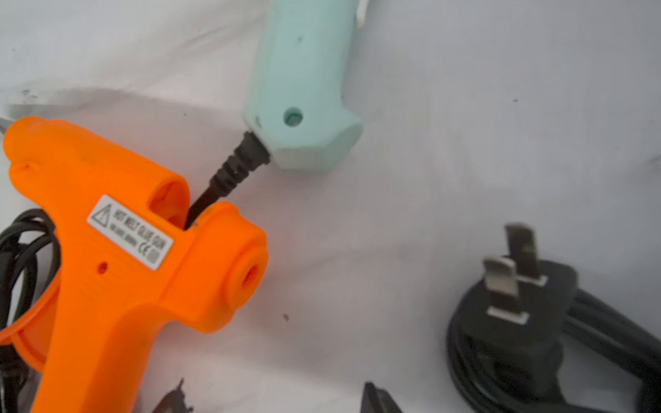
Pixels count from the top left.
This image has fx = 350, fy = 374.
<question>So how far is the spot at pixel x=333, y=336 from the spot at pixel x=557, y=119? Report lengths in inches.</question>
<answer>It's about 3.7 inches.</answer>
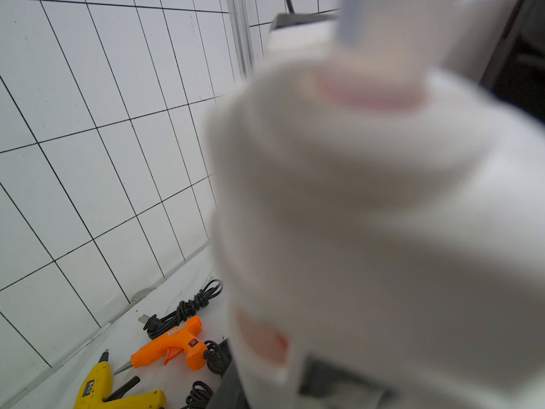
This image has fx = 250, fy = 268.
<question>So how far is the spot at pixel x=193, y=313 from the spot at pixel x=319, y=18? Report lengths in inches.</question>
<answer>It's about 17.9 inches.</answer>
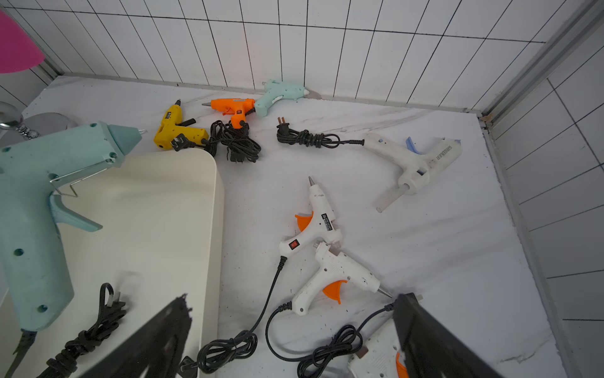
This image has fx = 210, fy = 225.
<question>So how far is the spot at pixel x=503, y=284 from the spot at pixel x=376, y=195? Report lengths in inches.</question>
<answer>It's about 9.0 inches.</answer>
